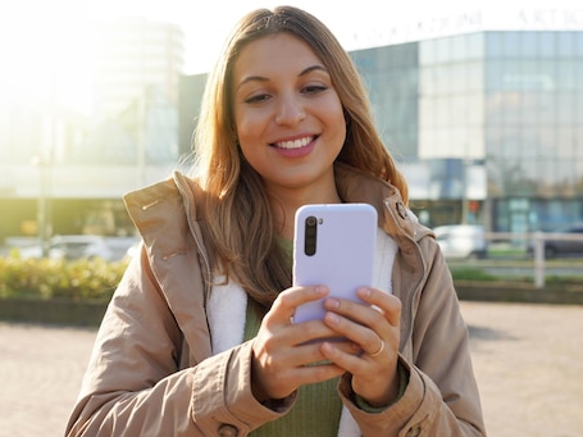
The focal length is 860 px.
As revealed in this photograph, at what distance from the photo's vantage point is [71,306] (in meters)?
15.1

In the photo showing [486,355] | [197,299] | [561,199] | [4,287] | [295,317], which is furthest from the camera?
[561,199]

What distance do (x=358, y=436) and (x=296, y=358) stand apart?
46cm

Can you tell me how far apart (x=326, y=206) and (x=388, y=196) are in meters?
0.62

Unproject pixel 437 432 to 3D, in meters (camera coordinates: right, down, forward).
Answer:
(0.30, 0.43, 1.74)

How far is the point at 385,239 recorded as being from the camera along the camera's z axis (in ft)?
6.84

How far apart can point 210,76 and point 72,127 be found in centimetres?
8134

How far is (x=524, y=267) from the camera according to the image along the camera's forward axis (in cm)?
1909

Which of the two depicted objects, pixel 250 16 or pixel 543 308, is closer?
pixel 250 16

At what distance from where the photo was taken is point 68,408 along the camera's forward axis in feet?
25.0

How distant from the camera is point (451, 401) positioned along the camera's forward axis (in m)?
1.93

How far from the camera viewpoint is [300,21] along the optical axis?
2075mm

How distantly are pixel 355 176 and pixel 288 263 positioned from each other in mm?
335

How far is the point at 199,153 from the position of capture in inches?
92.9

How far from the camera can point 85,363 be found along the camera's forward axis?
10.2m

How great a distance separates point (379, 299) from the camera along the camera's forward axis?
59.7 inches

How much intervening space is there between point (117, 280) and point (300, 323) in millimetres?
13783

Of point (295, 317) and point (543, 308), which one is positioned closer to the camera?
point (295, 317)

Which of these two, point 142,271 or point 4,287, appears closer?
point 142,271

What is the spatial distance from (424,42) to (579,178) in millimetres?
13057

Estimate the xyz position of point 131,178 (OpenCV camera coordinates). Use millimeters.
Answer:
(-10354, -2577, 56175)

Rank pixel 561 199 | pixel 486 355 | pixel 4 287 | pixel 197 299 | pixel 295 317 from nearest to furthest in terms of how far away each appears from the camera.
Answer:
pixel 295 317
pixel 197 299
pixel 486 355
pixel 4 287
pixel 561 199

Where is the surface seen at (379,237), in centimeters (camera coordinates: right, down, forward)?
(22, 5, 209)
